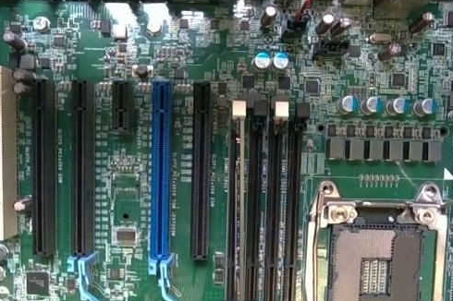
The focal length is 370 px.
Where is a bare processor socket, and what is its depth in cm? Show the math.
Position in the image: (375, 274)
Opposite edges: (306, 263), (444, 270)
Apparent size = √((444 − 306)² + (270 − 263)²) = 138 px
True size ≈ 7.7 cm
Depth = focal length × true size ÷ apparent size = 370 × 7.7 ÷ 138 = 20.6 cm
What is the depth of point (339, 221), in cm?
19.2
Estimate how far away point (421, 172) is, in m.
0.20
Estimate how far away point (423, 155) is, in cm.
18.9
